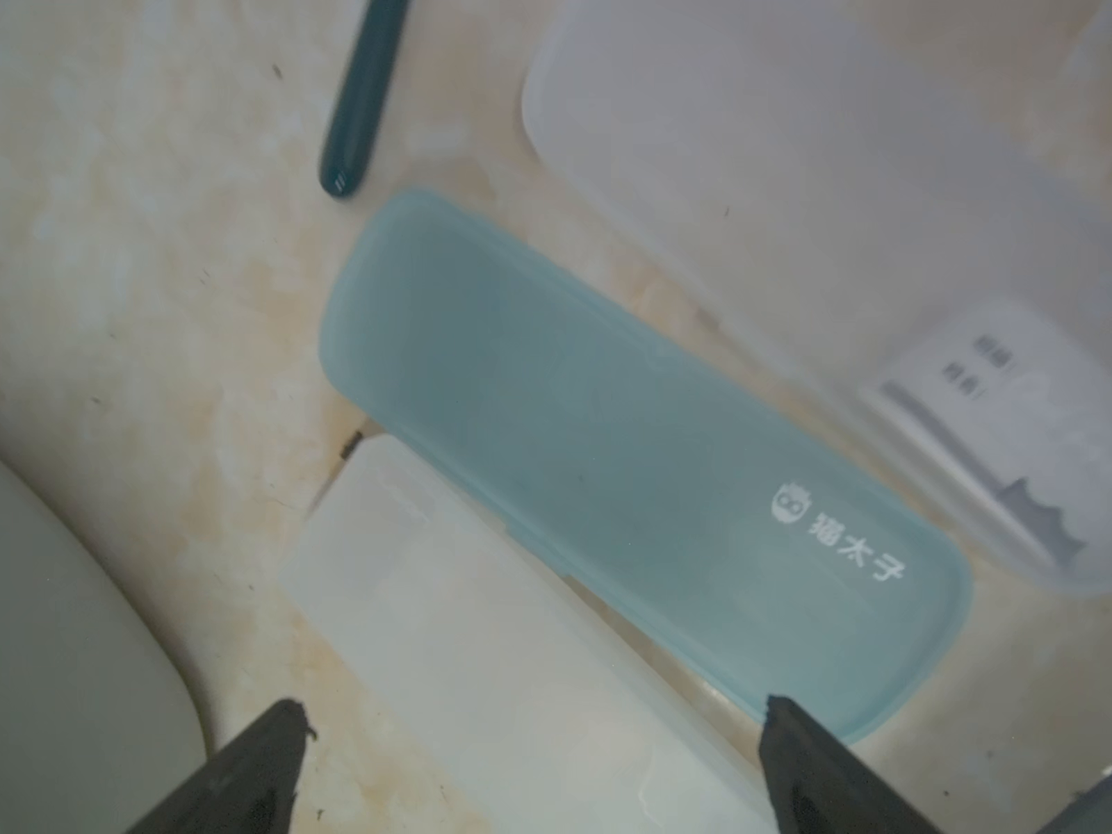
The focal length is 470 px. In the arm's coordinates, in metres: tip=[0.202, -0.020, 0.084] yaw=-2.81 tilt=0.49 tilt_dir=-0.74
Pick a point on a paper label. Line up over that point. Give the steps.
Paper label: at (1042, 418)
Spot straight below the gripper: (589, 580)
Error right in the picture ≈ 0.131 m
Error up in the picture ≈ 0.057 m
Picture right, in the arm's axes = (cos(yaw), sin(yaw)) = (cos(-2.81), sin(-2.81)) = (-0.946, -0.326)
Picture up, in the arm's axes = (-sin(yaw), cos(yaw)) = (0.326, -0.946)
Move = error right × picture right + error up × picture up = 0.131 × (-0.946, -0.326) + 0.057 × (0.326, -0.946) = (-0.105, -0.097) m
Target = tip + move = (0.202, -0.020) + (-0.105, -0.097) = (0.097, -0.117) m
Length of the move = √((-0.105)² + (-0.097)²) = 0.143 m
Lined up before moving (within 0.02 m)? 0.143 ≥ 0.02, so no
